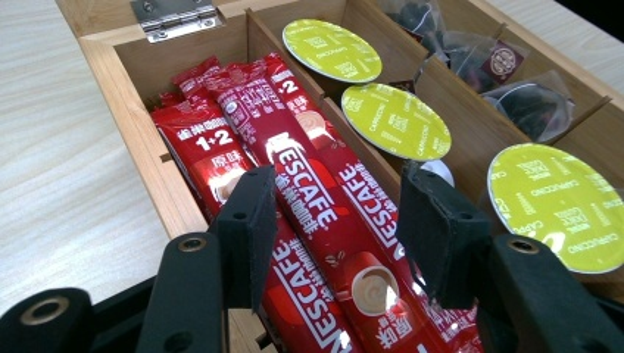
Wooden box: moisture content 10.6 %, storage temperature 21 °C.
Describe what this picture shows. A black gripper is positioned over a wooden box with compartments holding red Nescafé coffee sticks, round pods with yellow-green lids and small clear packets with dark contents.
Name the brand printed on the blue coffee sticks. The coffee sticks are red rather than blue, and the brand on them is Nescafé.
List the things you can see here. There are red coffee sticks, yellow-green-lidded pods, clear packets with dark contents, a wooden box with a metal hinge, a light tabletop and black gripper fingers.
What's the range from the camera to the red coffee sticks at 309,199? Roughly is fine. 11 centimeters, roughly.
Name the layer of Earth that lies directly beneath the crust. The mantle
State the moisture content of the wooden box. 10.6 %
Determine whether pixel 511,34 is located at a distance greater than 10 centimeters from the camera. yes
